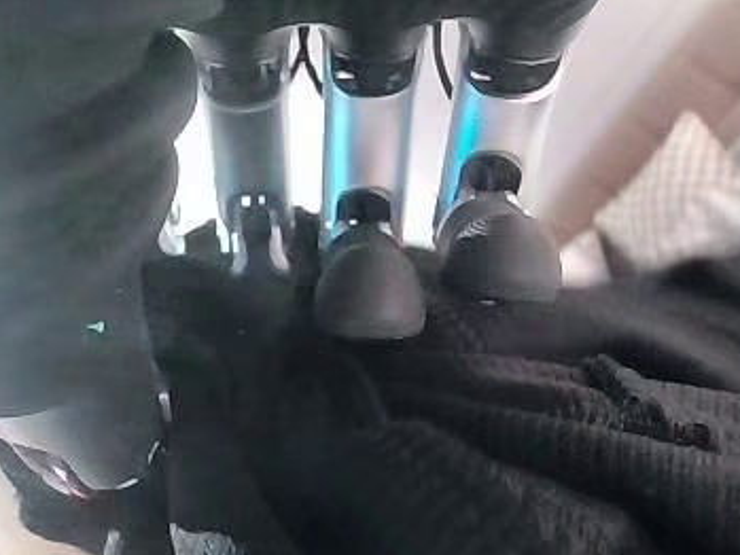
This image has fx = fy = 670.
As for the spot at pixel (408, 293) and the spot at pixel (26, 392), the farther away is the spot at pixel (408, 293).
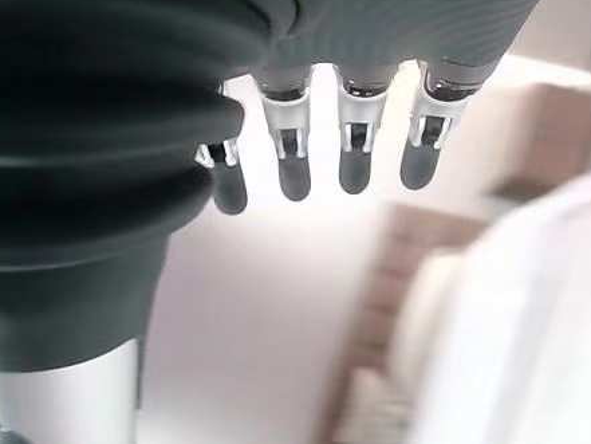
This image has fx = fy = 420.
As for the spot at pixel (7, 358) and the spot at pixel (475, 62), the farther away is the spot at pixel (475, 62).
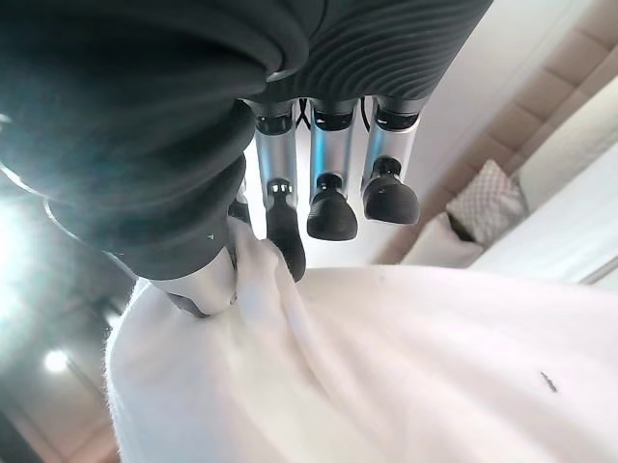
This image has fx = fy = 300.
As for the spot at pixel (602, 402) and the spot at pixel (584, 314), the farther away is the spot at pixel (584, 314).
